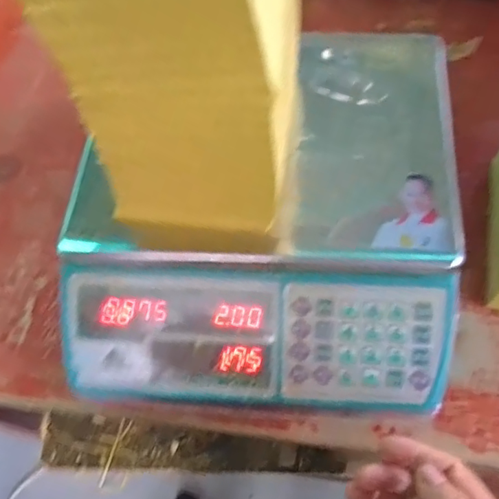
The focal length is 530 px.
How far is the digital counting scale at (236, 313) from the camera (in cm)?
44.1
